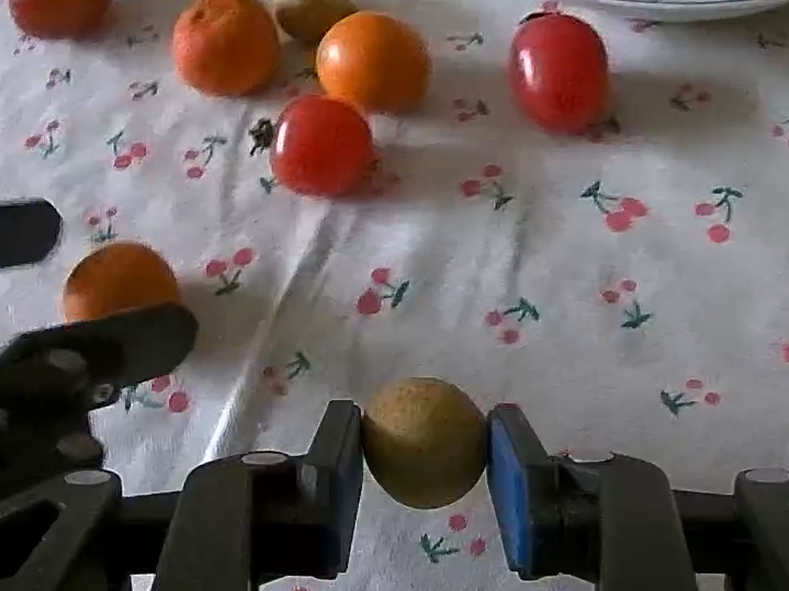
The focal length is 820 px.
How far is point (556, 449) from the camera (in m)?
0.183
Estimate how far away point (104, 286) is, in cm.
19.5
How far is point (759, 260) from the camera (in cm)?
20.3
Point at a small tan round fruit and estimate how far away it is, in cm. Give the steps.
Location: (425, 442)
Endpoints: (422, 377), (429, 509)
Apparent size = √((429 - 422)² + (509 - 377)²) = 132 px
True size ≈ 2.3 cm
Distance = focal length × true size / apparent size = 820 × 2.3 / 132 = 14.3 cm
